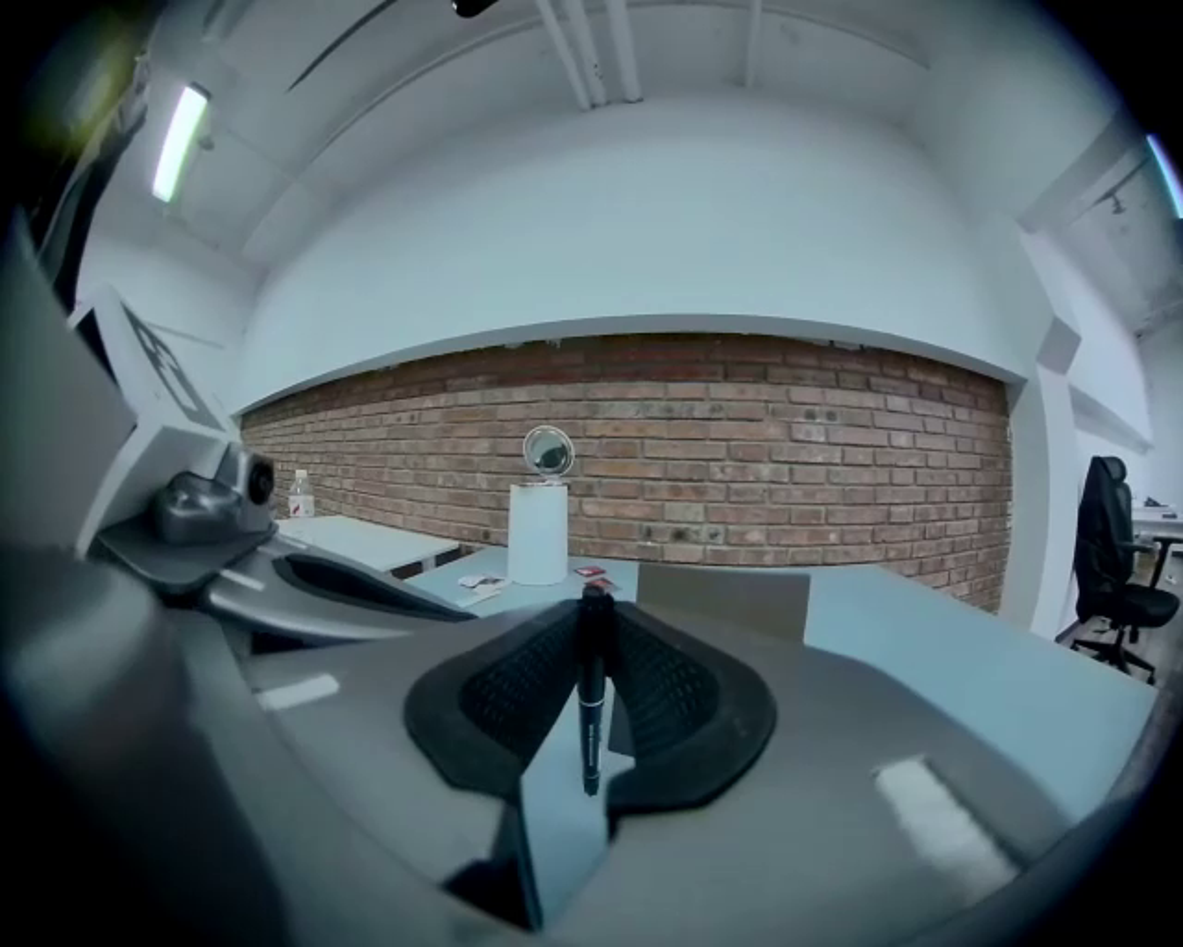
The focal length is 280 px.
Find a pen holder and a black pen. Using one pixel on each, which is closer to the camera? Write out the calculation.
Pen holder: at (538, 537), depth ≈ 56.8 cm
Black pen: at (588, 713), depth ≈ 10.9 cm
Compare the depths: 10.9 < 56.8
Answer: black pen
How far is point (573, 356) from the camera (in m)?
0.819
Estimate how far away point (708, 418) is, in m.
0.738
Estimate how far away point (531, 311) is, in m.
0.709
